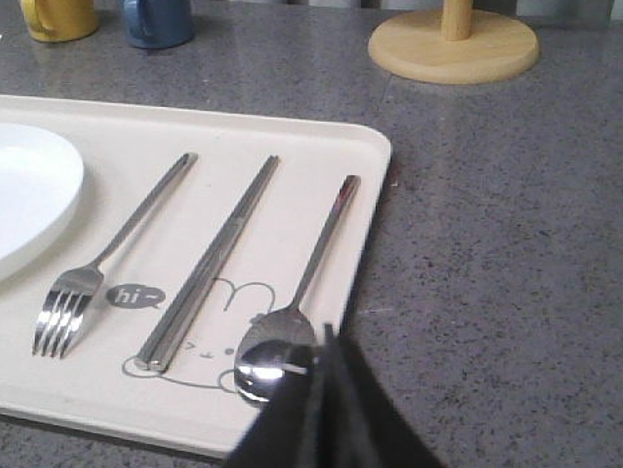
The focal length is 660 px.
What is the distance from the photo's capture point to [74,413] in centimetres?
28.9

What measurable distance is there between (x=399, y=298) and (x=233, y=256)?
0.316ft

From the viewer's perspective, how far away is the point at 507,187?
16.26 inches

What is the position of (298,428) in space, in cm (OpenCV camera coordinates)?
(-0.2, 2.5, 8.5)

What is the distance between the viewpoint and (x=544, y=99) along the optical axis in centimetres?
50.6

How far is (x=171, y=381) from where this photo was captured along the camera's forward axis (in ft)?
0.99

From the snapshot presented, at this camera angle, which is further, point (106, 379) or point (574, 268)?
point (574, 268)

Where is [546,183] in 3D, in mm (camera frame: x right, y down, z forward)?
(148, -32, 415)

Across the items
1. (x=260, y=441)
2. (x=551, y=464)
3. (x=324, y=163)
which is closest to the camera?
(x=260, y=441)

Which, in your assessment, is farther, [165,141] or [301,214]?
[165,141]

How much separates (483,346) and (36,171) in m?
0.31

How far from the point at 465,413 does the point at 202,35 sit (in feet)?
1.58

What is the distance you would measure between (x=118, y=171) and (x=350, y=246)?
0.18m

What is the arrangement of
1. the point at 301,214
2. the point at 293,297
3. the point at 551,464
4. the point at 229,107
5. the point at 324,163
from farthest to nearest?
the point at 229,107
the point at 324,163
the point at 301,214
the point at 293,297
the point at 551,464

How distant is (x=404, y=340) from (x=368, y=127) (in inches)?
8.29

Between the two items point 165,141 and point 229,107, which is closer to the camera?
point 165,141

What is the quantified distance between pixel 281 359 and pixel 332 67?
0.34 metres

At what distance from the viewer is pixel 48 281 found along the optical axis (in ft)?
1.18

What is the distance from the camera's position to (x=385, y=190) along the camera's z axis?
1.366ft

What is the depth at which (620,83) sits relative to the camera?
52.2 cm

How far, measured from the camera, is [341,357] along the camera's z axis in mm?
106

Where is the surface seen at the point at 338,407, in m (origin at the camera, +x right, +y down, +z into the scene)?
(0.004, 0.024, 0.091)

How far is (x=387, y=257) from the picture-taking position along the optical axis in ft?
1.20
